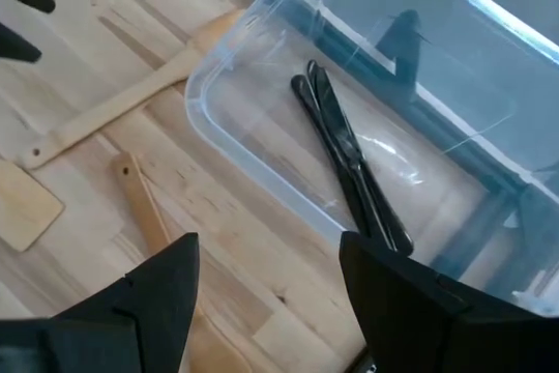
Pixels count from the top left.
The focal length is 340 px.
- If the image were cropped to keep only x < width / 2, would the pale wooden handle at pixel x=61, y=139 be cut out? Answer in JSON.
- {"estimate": "no"}
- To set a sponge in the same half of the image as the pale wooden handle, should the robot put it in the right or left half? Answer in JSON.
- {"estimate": "left"}
